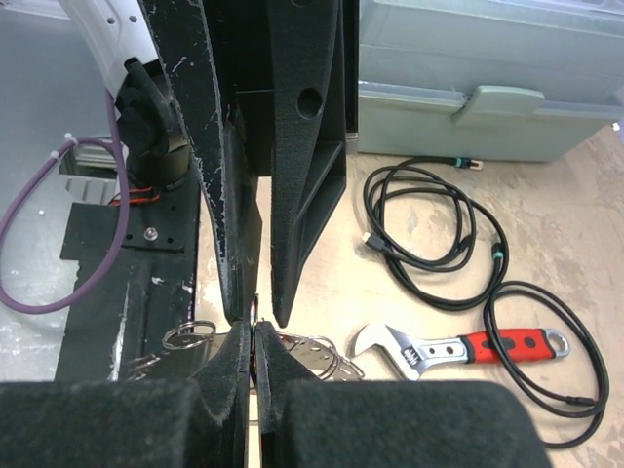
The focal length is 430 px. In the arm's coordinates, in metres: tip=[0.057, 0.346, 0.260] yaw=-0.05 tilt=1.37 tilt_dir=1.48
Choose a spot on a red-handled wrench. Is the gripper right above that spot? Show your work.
Red-handled wrench: at (413, 353)
Spot straight below the gripper: (197, 422)
Offset right in the image: about 0.205 m
Offset up in the image: about 0.068 m
Image right, in the arm's axes = (cos(yaw), sin(yaw)) = (cos(-0.05), sin(-0.05)) = (0.999, -0.050)
Image up, in the arm's axes = (-sin(yaw), cos(yaw)) = (0.050, 0.999)
Move = offset right * image right + offset up * image up = 0.205 * (0.999, -0.050) + 0.068 * (0.050, 0.999) = (0.208, 0.058) m
New position = tip + move = (0.057, 0.346) + (0.208, 0.058) = (0.265, 0.404) m
Distance to move = sqrt(0.208^2 + 0.058^2) = 0.216 m
Lined up (within 0.02 m)? 0.216 >= 0.02, so no
